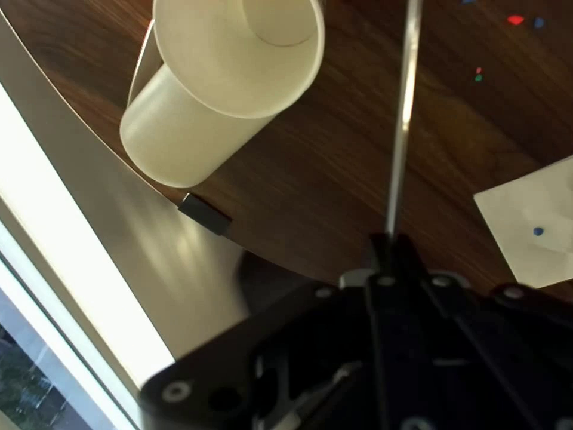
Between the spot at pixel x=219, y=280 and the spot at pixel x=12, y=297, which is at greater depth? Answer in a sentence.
Of the spot at pixel x=219, y=280 and the spot at pixel x=12, y=297, the more distant from the viewpoint is the spot at pixel x=219, y=280.

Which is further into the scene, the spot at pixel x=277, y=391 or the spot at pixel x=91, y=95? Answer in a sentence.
Of the spot at pixel x=277, y=391 and the spot at pixel x=91, y=95, the camera is farther from the spot at pixel x=91, y=95.

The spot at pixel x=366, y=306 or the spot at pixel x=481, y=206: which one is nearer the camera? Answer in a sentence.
Between the spot at pixel x=481, y=206 and the spot at pixel x=366, y=306, the nearer to the camera turns out to be the spot at pixel x=366, y=306.

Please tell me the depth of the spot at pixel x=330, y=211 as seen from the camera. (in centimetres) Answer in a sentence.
The range from the camera to the spot at pixel x=330, y=211 is 40.9 centimetres.

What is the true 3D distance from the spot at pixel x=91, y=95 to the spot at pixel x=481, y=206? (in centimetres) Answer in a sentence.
The distance separating the spot at pixel x=91, y=95 and the spot at pixel x=481, y=206 is roughly 35.7 centimetres.

